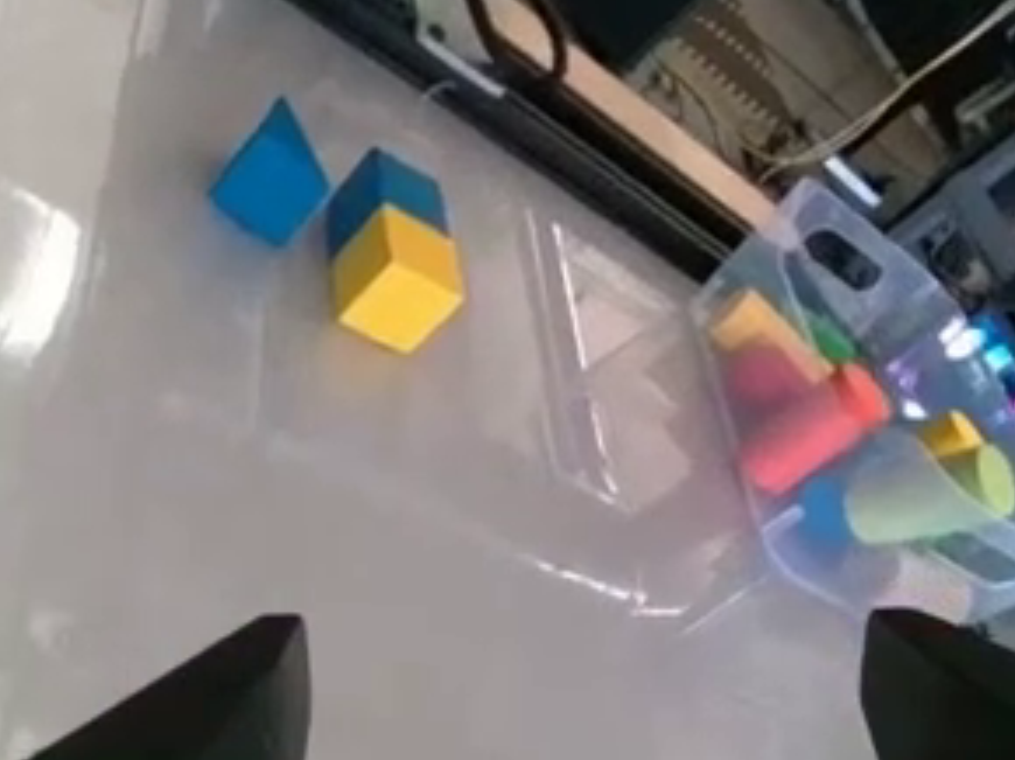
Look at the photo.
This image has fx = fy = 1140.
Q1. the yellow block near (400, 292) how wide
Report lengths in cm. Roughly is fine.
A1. Roughly 4 cm.

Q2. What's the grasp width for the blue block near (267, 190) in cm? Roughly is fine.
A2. Roughly 3 cm.

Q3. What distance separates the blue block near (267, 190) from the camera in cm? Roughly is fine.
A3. Roughly 36 cm.

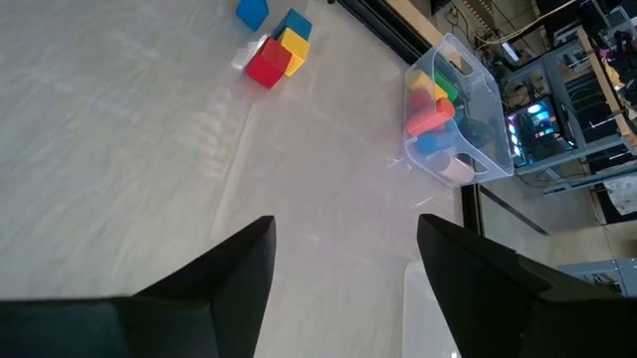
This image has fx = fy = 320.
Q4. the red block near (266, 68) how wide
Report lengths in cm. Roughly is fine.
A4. Roughly 3 cm.

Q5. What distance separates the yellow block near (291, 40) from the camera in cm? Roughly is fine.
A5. Roughly 32 cm.

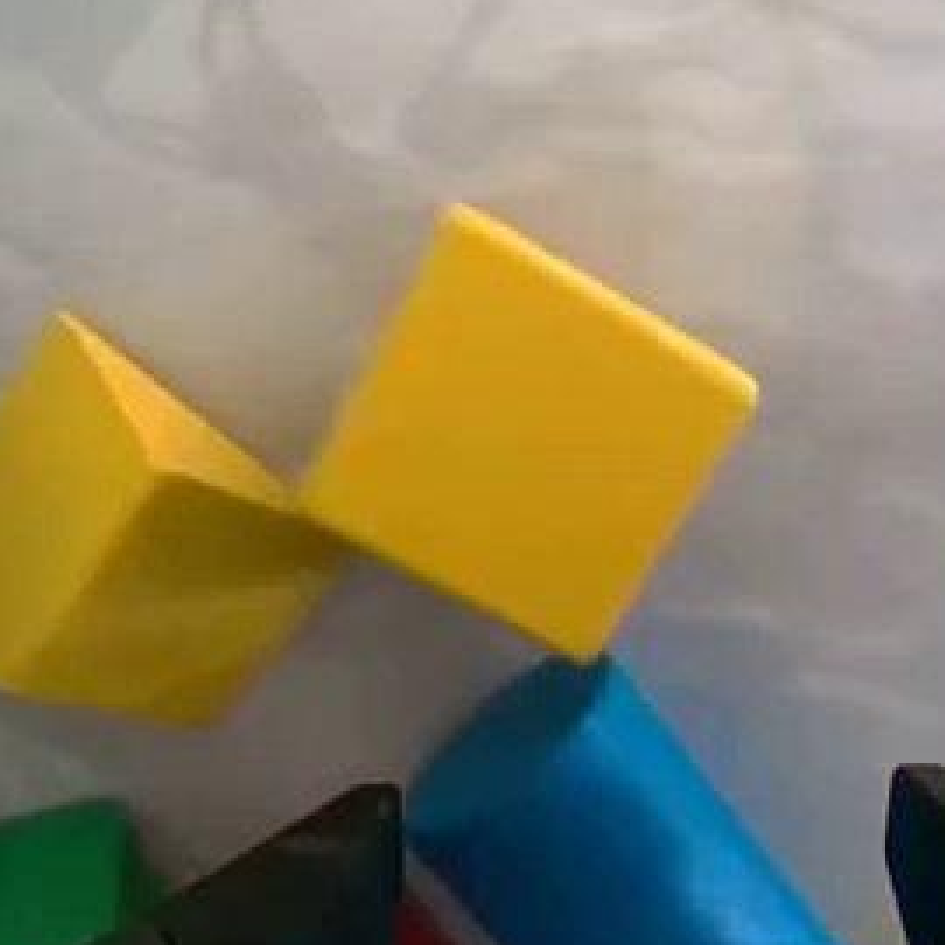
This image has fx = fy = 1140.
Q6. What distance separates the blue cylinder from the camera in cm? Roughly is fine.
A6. Roughly 11 cm.

